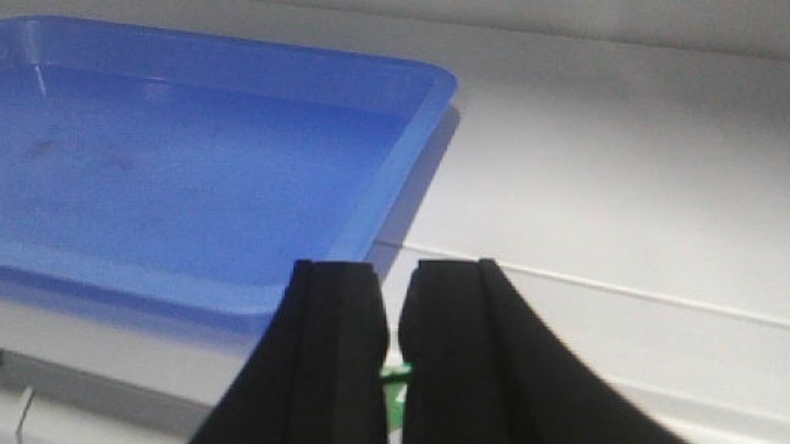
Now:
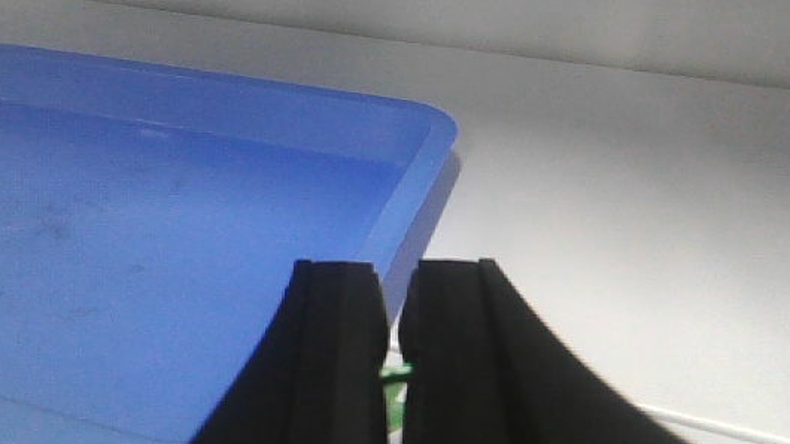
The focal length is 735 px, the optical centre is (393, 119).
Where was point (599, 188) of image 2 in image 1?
[576, 133]
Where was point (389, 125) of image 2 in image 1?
[396, 82]
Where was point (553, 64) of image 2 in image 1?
[539, 37]
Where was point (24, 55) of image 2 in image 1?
[73, 26]
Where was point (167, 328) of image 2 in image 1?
[224, 231]
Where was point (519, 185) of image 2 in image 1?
[508, 131]
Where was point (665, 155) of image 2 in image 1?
[634, 108]
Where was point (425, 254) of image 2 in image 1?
[429, 181]
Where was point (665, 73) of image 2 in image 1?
[638, 44]
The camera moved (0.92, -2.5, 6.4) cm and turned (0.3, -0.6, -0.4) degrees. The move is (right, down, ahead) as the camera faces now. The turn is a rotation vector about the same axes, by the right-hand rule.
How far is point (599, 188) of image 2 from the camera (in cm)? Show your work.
Same point in image 1: (576, 133)
Lens distortion: small
Corrected for the turn = (576, 133) rotated by (-0.3, 0.6, 0.4) degrees = (584, 138)
Disparity in y = 138 - 188 = -50 px
Pixels from centre = 138 - 119 = 19 px
Depth = (focal length * move down - pixels from centre * move ahead) / disparity = (735 * (-2.5) - 19 * 6.4) / (-50) = (-1837.5 - 121.6) / (-50) = -1959.1 / (-50) = 39.2 cm
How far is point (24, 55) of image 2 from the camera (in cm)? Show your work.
Same point in image 1: (73, 26)
Lens distortion: small
Corrected for the turn = (73, 26) rotated by (-0.3, 0.6, 0.4) degrees = (83, 28)
Disparity in x = 83 - 24 = 59 px
Pixels from centre = 83 - 393 = -310 px
Depth = (focal length * move right - pixels from centre * move ahead) / disparity = (735 * 0.92 - (-310) * 6.4) / 59 = (676.2 - (-1984)) / 59 = 2660.2 / 59 = 45.1 cm
